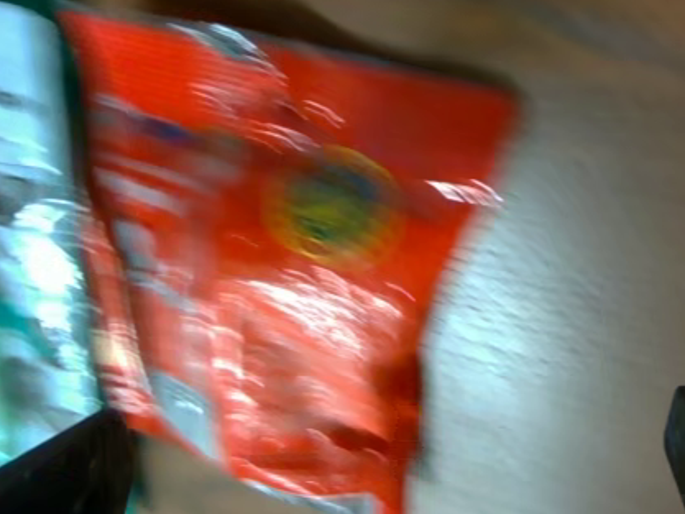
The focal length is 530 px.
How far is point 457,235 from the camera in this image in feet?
0.407

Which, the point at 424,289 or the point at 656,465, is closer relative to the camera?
the point at 424,289

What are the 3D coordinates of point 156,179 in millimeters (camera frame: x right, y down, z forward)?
(-51, -22, 152)

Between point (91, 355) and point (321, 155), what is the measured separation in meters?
0.142

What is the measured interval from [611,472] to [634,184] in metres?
0.096

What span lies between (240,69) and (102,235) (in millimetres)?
91

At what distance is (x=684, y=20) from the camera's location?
103mm

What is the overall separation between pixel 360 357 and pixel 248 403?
0.137ft

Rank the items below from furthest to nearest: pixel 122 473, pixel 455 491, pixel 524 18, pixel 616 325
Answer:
pixel 455 491, pixel 616 325, pixel 524 18, pixel 122 473

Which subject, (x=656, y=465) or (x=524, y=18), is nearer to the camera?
(x=524, y=18)

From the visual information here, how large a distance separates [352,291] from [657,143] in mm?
79

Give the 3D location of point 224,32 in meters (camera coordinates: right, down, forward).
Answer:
(-0.029, -0.055, 0.131)

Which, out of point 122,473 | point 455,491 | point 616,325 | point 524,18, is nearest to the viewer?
point 122,473

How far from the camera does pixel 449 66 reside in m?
0.126

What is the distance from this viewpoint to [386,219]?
0.125 m

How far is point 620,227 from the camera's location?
0.417ft

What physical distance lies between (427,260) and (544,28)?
5.8 cm

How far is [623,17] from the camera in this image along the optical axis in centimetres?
10.7

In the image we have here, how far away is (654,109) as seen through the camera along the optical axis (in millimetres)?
112

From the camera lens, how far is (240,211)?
13.5 cm

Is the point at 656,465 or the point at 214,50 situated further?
the point at 656,465

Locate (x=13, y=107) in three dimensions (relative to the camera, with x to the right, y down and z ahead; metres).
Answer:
(-0.098, -0.045, 0.166)

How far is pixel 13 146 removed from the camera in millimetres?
173
